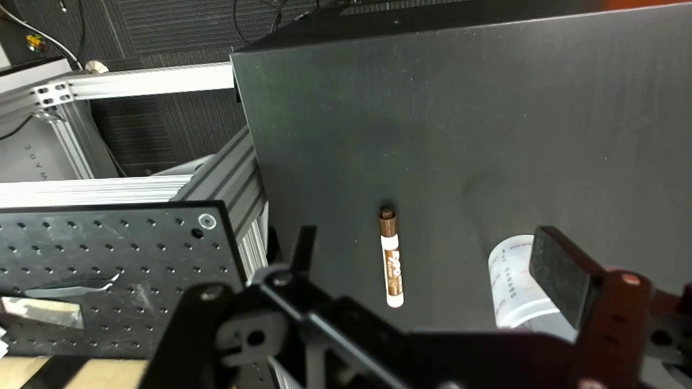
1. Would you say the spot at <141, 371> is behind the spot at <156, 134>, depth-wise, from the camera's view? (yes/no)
no
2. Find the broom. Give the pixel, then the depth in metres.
I don't see a broom.
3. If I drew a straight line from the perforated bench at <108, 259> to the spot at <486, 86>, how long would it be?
0.360 m
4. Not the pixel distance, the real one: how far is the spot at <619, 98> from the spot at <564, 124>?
0.044 m
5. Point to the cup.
<510, 287>
